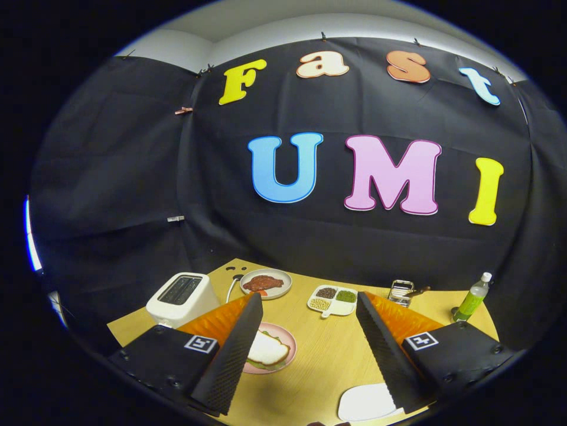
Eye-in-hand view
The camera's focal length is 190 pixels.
Which has the lower depth value, the surface at column 338, row 239 or the wooden table seen at column 330, row 361?
[1] the surface at column 338, row 239 [2] the wooden table seen at column 330, row 361
-> 2
At what distance from the camera does the surface at column 275, row 83 appear?
[1] 69.2 centimetres [2] 44.5 centimetres
-> 1
How far away from the viewer does the surface at column 228, row 191 sit?
[1] 90.2 centimetres [2] 164.8 centimetres
-> 1
How far away does the pink plate seen at column 289, row 343 sit from the point where this was shot?
[1] 37.6 centimetres [2] 59.7 centimetres
-> 1
Checking: how far is the white toaster seen at column 182, row 297 from my camera right now?
[1] 37.3 centimetres [2] 67.9 centimetres [3] 20.5 centimetres
-> 1
So how far away from us is the small metal rack seen at column 400, row 290 in this picture?
[1] 196.5 centimetres [2] 26.1 centimetres [3] 100.3 centimetres [4] 51.1 centimetres
-> 4
